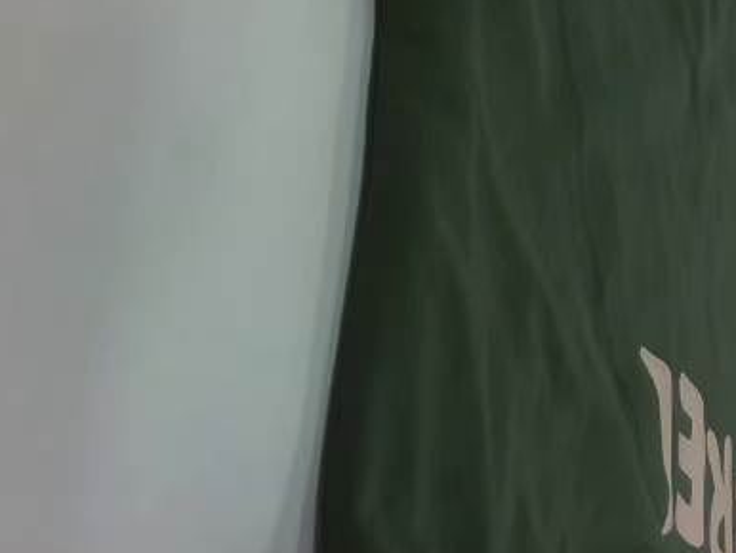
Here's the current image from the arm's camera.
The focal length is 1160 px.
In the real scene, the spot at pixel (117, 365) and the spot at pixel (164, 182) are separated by 2.7 cm, point to point.
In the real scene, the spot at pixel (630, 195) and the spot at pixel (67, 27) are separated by 22.2 cm, point to point.
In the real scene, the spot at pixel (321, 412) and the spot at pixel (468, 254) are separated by 4.8 cm, point to point.
